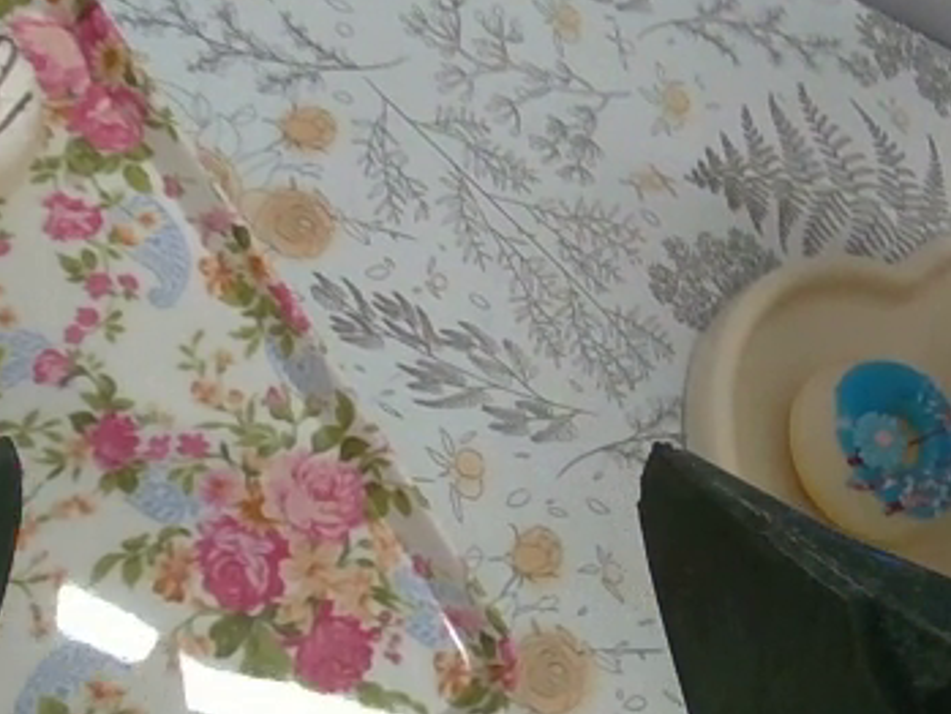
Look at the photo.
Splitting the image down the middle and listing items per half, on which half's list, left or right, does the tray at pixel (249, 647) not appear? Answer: right
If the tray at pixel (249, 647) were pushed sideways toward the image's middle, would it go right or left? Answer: right
